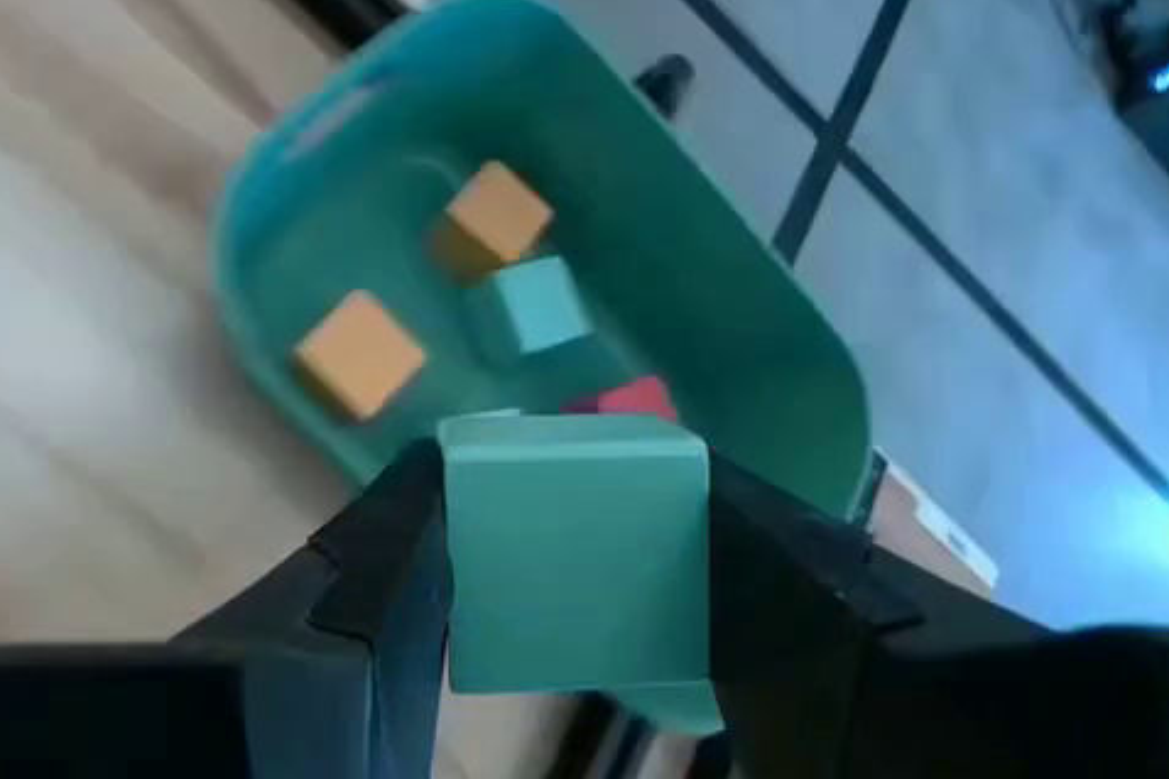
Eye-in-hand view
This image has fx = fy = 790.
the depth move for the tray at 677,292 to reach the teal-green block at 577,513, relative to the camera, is closer
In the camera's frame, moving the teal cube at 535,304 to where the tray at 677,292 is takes 0.055 m right, 0.006 m up and 0.016 m forward.
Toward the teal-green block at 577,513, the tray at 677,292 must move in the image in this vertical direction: down.
